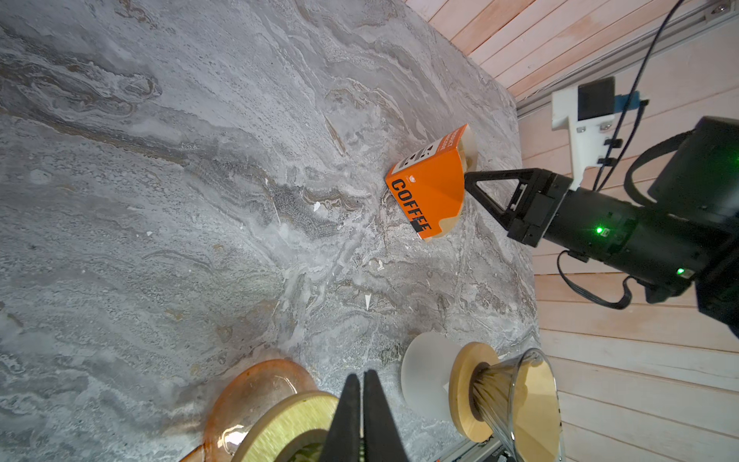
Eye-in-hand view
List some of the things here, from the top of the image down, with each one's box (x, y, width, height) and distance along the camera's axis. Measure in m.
- round wooden lid: [448, 342, 52, 100], 0.305 m
- round wooden lid: [232, 391, 106, 71], 0.174 m

